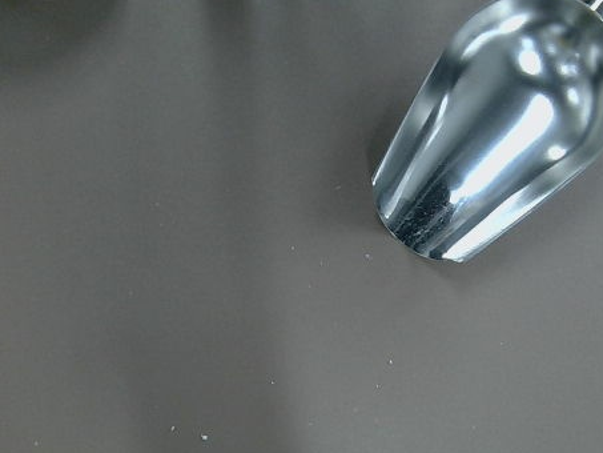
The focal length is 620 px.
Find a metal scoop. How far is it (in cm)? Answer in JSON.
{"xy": [521, 101], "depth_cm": 33.5}
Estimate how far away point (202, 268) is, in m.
0.364
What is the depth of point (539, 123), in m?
0.335
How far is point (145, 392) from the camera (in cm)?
36.7
